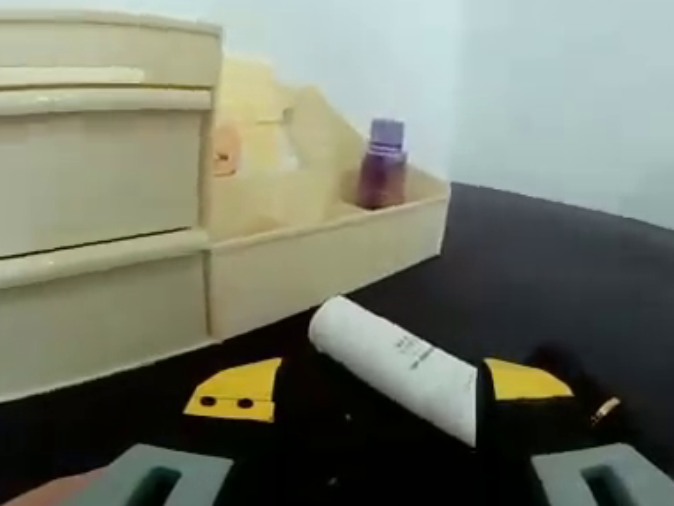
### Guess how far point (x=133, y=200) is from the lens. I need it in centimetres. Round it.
Depth: 13 cm.

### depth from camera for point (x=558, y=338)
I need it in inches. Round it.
7 in.

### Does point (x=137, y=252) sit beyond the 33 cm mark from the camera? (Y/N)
N

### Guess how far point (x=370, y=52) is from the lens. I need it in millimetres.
Around 476 mm.

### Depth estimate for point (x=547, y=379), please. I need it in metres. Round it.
That's 0.08 m.

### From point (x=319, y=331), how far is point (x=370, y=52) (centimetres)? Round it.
About 45 cm, straight-line.

